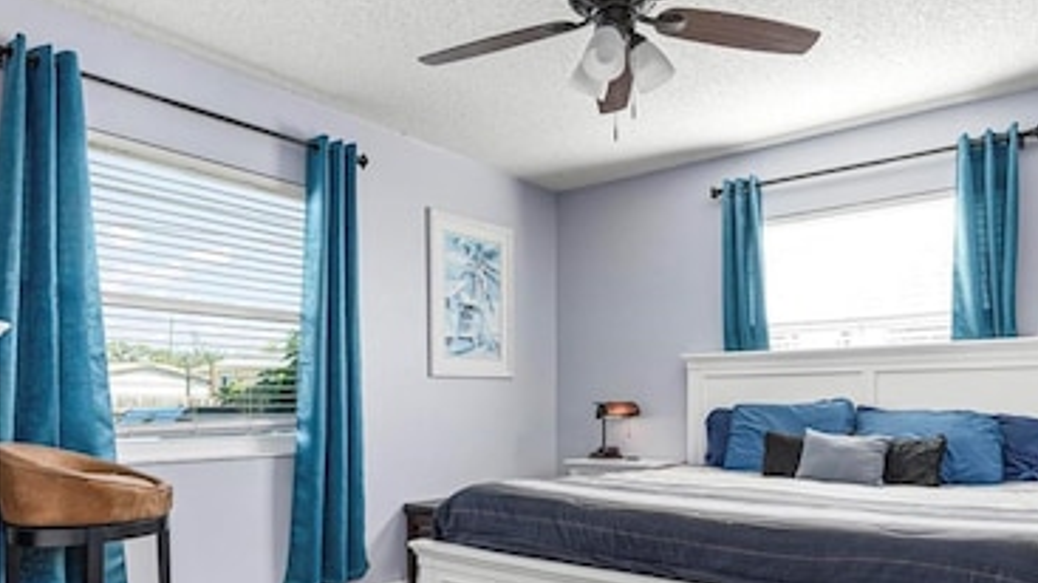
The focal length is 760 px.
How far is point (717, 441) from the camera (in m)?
4.29
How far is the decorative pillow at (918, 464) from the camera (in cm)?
339.5
